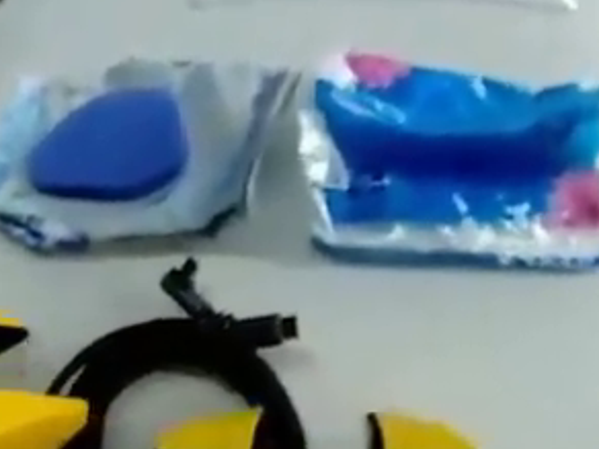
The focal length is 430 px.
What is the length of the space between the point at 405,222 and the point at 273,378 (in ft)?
0.253

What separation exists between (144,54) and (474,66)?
226mm

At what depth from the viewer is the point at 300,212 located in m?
0.187

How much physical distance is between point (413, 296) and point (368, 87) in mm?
99

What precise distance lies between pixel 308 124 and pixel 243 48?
13.1cm

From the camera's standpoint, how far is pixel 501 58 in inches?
8.72

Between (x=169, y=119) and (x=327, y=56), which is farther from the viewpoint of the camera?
(x=327, y=56)

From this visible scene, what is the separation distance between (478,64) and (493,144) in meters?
0.090

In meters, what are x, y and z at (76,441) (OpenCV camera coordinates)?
(-0.086, 0.083, 0.136)

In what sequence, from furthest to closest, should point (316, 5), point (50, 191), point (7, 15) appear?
point (7, 15) → point (316, 5) → point (50, 191)

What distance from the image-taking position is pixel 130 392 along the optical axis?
0.154 meters

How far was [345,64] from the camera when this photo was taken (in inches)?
7.65

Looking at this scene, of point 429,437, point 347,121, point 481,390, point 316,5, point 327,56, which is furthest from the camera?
point 316,5

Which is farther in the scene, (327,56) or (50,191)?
(327,56)

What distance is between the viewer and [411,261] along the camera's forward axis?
0.165 m

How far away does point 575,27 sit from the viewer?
23.1 centimetres

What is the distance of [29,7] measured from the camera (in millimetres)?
439

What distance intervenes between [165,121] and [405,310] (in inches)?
5.99

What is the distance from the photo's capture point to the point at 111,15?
1.127 feet

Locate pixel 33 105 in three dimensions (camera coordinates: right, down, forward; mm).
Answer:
(-186, -83, 255)

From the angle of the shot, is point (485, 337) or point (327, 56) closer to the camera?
point (485, 337)

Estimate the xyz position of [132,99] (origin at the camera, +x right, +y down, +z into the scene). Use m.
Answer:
(-0.098, -0.073, 0.233)

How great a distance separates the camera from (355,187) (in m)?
0.175
